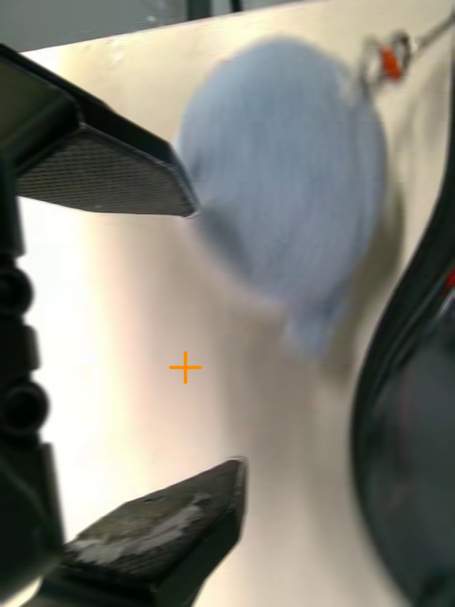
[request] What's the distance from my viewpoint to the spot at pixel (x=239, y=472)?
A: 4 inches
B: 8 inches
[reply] A
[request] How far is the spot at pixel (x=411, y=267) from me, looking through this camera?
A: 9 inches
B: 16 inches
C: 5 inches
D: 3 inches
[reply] C
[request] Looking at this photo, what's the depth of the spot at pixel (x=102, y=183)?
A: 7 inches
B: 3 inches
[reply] B
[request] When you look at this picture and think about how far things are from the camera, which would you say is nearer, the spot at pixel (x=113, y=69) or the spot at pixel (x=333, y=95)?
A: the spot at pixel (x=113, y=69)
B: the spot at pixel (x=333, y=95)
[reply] B
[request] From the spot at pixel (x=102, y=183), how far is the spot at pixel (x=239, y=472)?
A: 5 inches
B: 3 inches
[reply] B
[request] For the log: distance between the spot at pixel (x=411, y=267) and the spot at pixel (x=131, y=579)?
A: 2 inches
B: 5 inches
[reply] B
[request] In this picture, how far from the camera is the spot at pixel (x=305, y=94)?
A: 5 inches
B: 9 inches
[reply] A
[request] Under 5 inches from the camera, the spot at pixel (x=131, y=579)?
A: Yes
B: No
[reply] A
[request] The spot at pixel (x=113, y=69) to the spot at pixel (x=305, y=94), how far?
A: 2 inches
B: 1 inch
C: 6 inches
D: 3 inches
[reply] D
